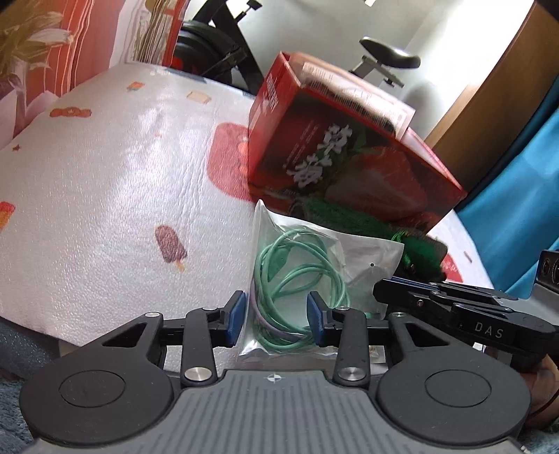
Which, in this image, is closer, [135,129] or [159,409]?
[159,409]

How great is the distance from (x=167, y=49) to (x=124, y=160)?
1.966ft

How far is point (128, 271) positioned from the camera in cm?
16.4

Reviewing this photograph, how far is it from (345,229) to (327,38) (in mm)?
1127

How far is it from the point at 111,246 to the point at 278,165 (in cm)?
18.4

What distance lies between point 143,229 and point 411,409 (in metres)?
0.21

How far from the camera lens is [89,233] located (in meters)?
0.16

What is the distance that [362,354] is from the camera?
6.6 centimetres

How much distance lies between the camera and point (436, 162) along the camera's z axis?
0.38 m

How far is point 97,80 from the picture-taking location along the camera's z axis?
11.74 inches

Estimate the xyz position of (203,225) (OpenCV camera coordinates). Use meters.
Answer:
(-0.064, -0.008, 0.224)

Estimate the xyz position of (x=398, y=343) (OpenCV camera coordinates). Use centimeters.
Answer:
(3.9, 3.4, 7.1)

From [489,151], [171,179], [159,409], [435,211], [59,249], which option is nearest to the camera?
[159,409]

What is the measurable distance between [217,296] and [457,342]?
161mm

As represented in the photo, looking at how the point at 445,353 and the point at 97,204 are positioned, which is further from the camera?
the point at 97,204

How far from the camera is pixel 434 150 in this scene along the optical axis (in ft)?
2.31

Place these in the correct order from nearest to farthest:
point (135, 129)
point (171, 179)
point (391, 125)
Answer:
point (171, 179) → point (135, 129) → point (391, 125)

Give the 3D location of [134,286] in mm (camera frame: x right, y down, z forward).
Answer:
(-98, 35, 159)

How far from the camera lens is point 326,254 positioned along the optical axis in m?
0.17

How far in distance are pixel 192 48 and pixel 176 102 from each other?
0.58 m

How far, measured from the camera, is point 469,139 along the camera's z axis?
65.4 cm

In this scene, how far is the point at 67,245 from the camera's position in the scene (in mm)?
148

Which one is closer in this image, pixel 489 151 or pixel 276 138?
pixel 276 138
